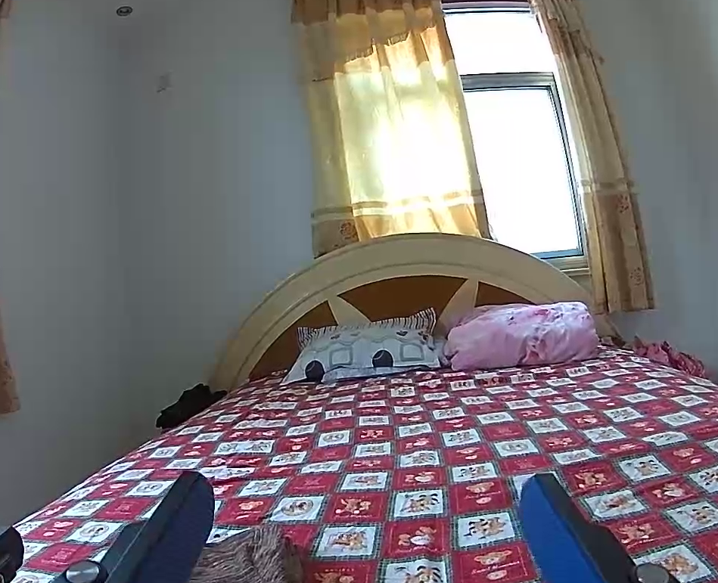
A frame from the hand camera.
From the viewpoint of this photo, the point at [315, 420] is 123.1 cm away.
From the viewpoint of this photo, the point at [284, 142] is 218.5 cm away.
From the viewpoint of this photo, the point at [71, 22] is 183.9 cm away.
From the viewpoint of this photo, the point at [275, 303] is 212.7 cm away.
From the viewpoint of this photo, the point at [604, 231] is 187.4 cm away.
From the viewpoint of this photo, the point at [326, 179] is 209.7 cm away.
